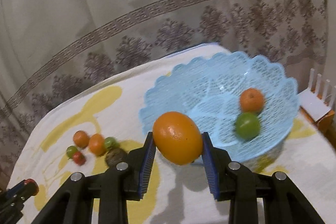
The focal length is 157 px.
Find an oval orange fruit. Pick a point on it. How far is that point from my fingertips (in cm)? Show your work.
Where the fingertips would meet: pixel (177, 140), depth: about 12.9 cm
Oval orange fruit: pixel (177, 138), depth: about 10.4 cm
Ahead = object depth - fingertip depth = 10.4 - 12.9 = -2.5 cm
Right of the fingertips: about 0.0 cm
Down from the fingertips: about -0.9 cm
Total distance = sqrt(ahead^2 + right^2 + down^2) = sqrt((-2.5)^2 + 0.0^2 + (-0.9)^2) = 2.7 cm
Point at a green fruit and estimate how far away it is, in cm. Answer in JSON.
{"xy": [247, 125], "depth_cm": 17.0}
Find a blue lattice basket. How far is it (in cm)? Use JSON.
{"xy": [204, 73], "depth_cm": 28.5}
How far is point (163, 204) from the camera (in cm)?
15.4
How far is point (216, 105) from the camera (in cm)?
25.0
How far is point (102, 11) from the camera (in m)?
0.419
